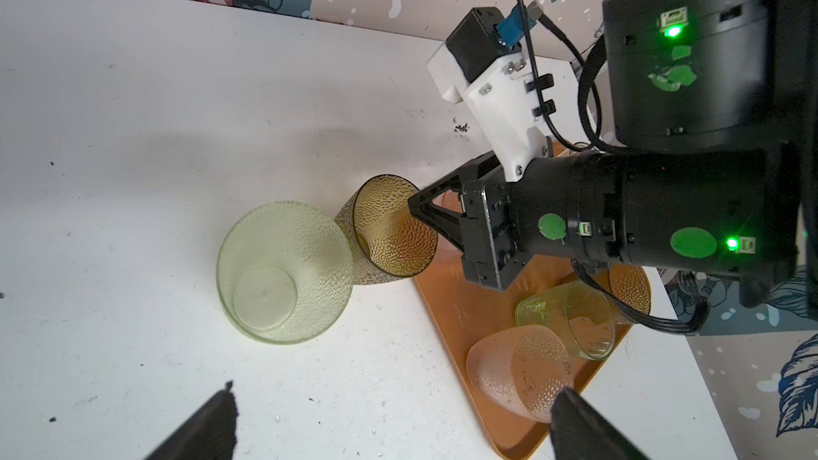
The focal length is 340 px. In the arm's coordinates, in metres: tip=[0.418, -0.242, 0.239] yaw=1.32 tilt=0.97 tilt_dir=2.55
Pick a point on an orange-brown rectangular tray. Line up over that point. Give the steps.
Orange-brown rectangular tray: pixel (471, 310)
Spot straight below the gripper: (264, 387)
Error right in the picture: about 0.210 m
Error up in the picture: about 0.069 m
Picture right, in the arm's axes = (cos(yaw), sin(yaw)) = (cos(1.32), sin(1.32)) = (0.248, 0.969)
Picture up, in the arm's axes = (-sin(yaw), cos(yaw)) = (-0.969, 0.248)
Move = error right * picture right + error up * picture up = 0.210 * (0.248, 0.969) + 0.069 * (-0.969, 0.248) = (-0.015, 0.221) m
Goal = tip + move = (0.418, -0.242) + (-0.015, 0.221) = (0.403, -0.021) m
Distance to move = sqrt((-0.015)^2 + 0.221^2) = 0.222 m
Lined up before the move (within 0.02 m)? 0.222 >= 0.02, so no
